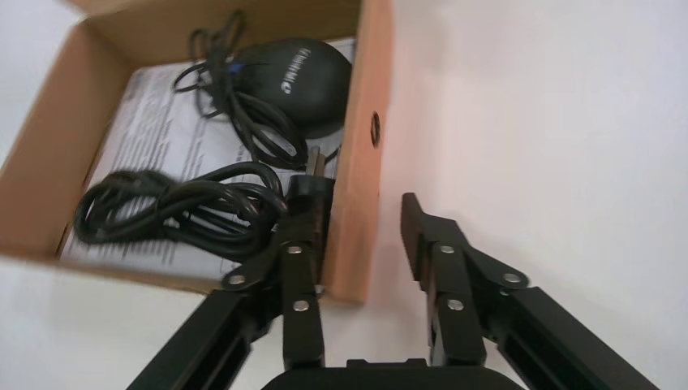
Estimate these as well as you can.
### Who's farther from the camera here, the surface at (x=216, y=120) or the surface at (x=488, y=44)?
The surface at (x=216, y=120)

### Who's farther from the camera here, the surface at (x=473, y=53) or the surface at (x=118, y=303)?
The surface at (x=118, y=303)

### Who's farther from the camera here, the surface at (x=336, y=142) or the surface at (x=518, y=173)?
The surface at (x=336, y=142)

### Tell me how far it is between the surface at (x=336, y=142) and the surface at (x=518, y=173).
~10.0 cm

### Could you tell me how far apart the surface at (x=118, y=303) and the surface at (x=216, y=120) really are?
~14.0 cm

